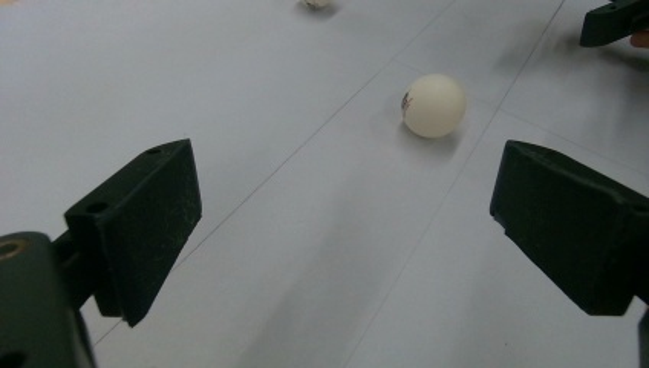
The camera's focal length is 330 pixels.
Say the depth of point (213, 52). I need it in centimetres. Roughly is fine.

26 cm

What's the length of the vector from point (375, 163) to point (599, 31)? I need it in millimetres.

159 mm

